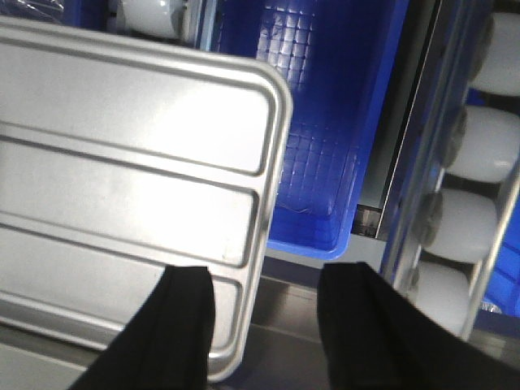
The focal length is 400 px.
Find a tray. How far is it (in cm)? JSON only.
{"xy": [141, 148], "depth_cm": 16.3}
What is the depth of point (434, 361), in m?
0.066
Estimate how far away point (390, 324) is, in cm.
7.8
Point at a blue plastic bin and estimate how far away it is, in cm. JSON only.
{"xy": [333, 48], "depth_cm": 62.9}
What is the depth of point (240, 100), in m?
0.152
